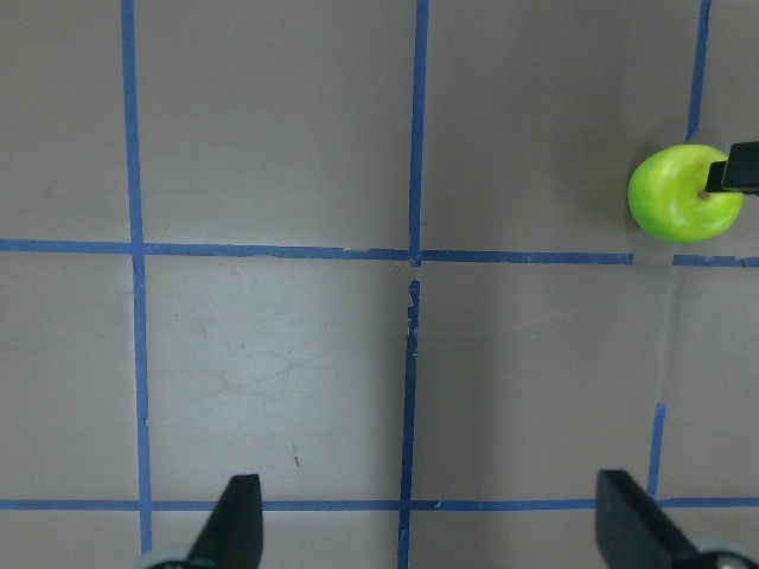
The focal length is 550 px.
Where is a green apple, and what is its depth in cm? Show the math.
Pixel: (670, 204)
Endpoints: (664, 149), (702, 240)
Size in pixels = √((702 - 664)² + (240 - 149)²) = 99 px
Actual size ≈ 7.9 cm
Depth = focal length × actual size / size in pixels = 550 × 7.9 / 99 = 43.9 cm
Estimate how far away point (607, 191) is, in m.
0.490
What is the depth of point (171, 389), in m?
0.495
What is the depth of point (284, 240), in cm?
48.0
